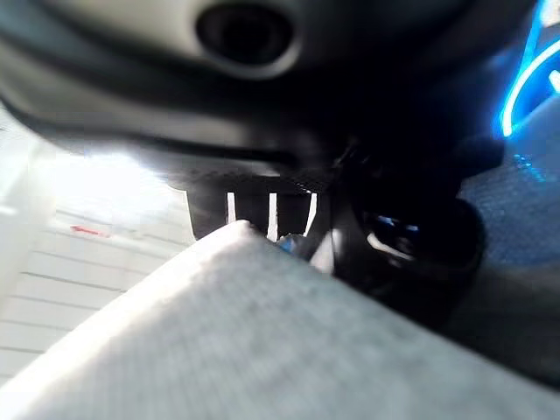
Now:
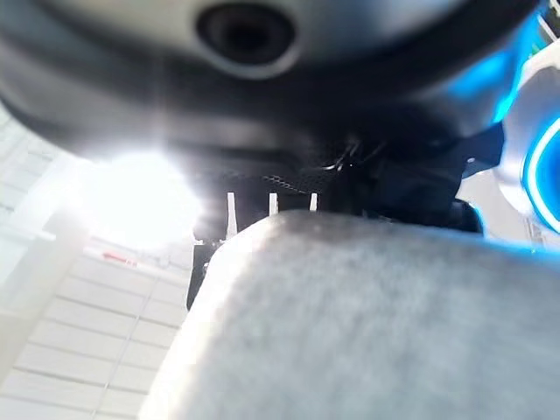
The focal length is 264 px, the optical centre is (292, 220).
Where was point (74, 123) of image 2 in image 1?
on the gripper
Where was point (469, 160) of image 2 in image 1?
on the gripper
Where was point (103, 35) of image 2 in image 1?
on the gripper
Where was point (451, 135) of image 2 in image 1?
on the gripper
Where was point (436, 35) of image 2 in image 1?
on the gripper
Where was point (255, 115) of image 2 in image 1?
on the gripper
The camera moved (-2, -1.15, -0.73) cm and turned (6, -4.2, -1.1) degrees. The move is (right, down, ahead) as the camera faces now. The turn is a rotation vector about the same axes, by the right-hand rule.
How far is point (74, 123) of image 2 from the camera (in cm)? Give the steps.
Match in image 1: it moves with the camera, so can't triangulate
Depth by eye ≈ 5.6 cm
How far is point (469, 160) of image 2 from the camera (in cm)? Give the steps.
Match in image 1: it moves with the camera, so can't triangulate
Depth by eye ≈ 6.8 cm
